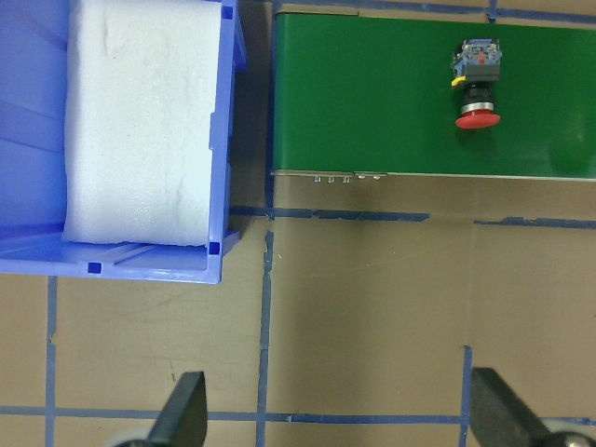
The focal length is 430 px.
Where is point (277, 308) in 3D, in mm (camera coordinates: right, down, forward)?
(-26, 95, 494)

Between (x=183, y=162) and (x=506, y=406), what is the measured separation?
1.283ft

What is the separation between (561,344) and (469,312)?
0.119m

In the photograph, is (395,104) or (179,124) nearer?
(395,104)

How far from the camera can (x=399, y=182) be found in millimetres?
493

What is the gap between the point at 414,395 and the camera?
1.662 ft

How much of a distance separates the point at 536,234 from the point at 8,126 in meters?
0.549

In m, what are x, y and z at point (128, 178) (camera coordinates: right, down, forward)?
(-0.177, -0.048, 0.445)

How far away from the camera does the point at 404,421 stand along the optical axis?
19.97 inches

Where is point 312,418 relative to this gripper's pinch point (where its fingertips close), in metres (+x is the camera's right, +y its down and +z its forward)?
(0.001, 0.167, 0.342)

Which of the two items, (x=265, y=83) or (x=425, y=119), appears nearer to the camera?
(x=425, y=119)

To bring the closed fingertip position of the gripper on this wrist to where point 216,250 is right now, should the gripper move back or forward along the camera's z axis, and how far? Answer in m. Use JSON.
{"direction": "forward", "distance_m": 0.188}

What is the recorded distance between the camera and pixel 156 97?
0.444 m

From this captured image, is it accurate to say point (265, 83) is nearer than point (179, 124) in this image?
No

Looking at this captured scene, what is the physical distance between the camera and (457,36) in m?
0.417

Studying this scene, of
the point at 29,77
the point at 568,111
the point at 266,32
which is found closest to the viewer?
the point at 29,77

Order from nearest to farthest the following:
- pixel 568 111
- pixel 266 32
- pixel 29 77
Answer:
pixel 29 77 → pixel 568 111 → pixel 266 32

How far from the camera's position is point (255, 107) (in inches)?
18.95

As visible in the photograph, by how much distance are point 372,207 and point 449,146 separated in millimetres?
111

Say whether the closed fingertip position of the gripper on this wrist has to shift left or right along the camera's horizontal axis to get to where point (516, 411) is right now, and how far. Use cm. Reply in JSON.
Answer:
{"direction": "right", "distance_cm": 4.5}

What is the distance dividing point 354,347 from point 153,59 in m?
0.383

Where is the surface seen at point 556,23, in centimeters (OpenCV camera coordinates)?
(29.4, -23.1, 49.3)

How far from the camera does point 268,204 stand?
1.599ft

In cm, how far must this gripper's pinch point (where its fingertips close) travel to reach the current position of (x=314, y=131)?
29.3

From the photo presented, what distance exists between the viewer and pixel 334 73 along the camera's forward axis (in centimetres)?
41.3

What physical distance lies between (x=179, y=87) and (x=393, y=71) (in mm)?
216

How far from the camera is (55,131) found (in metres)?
0.430
